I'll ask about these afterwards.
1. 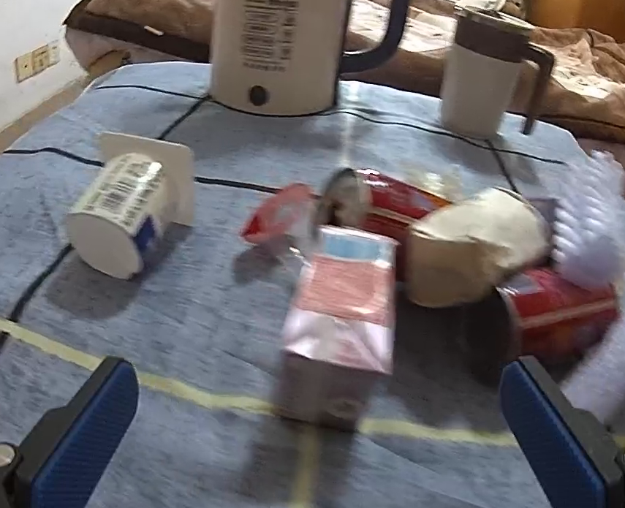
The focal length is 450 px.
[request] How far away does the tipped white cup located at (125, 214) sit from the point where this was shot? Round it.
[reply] 0.21m
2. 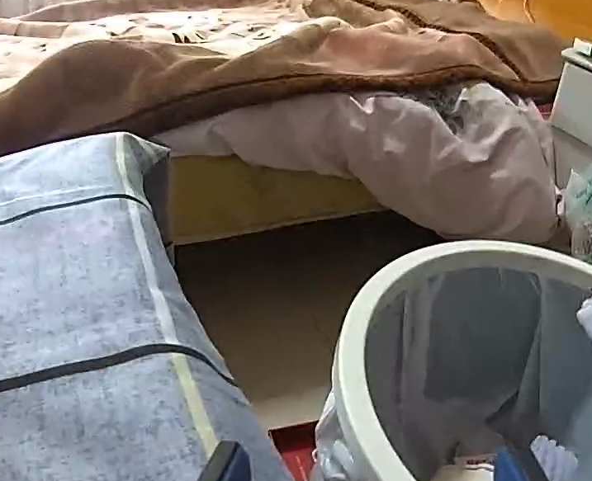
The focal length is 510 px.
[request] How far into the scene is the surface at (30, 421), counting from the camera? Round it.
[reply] 0.19m
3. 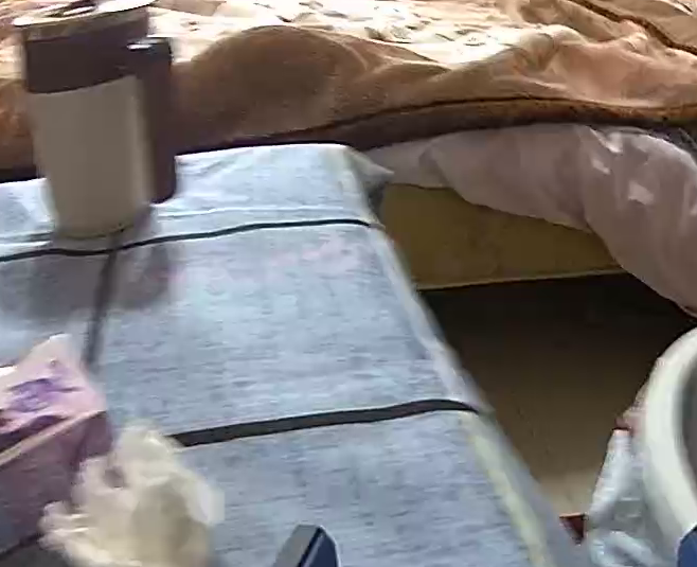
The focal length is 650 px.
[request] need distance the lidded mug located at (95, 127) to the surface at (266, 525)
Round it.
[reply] 0.25m
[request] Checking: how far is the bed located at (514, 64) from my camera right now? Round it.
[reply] 0.84m
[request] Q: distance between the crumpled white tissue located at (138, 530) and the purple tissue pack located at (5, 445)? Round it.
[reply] 0.06m
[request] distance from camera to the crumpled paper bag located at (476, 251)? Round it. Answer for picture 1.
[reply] 0.19m
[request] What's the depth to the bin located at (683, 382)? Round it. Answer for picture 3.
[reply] 0.26m
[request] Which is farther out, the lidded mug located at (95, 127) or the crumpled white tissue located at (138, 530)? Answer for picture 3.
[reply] The lidded mug
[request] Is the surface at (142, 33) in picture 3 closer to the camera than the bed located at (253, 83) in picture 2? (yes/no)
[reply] Yes
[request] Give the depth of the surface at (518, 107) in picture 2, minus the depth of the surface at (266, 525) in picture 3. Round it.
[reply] 0.71m
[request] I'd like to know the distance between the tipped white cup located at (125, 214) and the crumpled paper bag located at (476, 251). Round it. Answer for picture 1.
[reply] 0.17m
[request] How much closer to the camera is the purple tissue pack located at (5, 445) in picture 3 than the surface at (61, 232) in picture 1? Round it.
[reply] 0.06m
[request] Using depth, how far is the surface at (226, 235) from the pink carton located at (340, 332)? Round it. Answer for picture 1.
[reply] 0.14m
